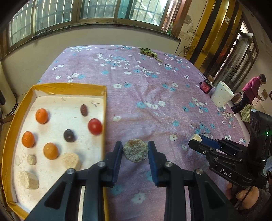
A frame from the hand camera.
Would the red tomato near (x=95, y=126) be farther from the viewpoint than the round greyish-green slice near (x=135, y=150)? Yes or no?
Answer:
yes
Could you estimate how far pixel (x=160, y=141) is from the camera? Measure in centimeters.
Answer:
22.5 cm.
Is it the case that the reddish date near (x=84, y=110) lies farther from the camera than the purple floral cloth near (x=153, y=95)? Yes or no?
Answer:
no
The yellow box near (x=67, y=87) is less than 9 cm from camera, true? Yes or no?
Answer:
no
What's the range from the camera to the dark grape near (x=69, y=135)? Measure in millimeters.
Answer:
Estimated at 166 mm.
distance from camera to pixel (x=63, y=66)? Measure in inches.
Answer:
That's 12.6 in.
